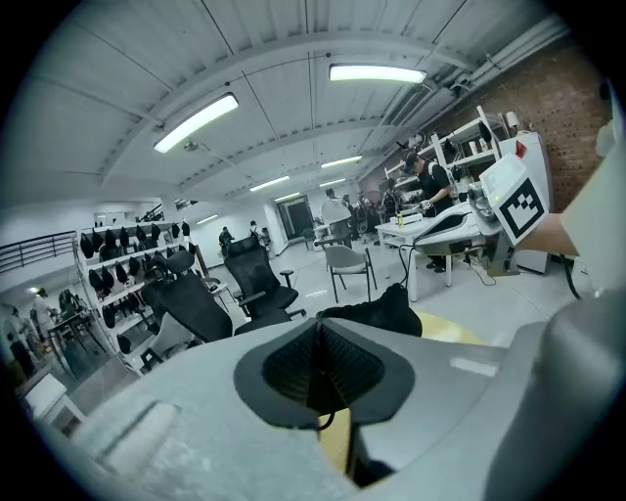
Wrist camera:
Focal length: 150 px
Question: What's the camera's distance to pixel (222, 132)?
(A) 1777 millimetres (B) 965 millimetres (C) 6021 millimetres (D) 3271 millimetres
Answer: A

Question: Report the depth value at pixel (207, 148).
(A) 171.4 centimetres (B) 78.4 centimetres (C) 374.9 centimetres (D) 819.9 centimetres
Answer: A

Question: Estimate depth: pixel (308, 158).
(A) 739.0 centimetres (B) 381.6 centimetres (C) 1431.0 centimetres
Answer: B

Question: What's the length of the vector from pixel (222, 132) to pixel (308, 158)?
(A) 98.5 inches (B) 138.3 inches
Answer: A

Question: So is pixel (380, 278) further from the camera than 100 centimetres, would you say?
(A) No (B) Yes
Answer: B

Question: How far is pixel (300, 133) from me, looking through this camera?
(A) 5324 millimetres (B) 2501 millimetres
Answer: B

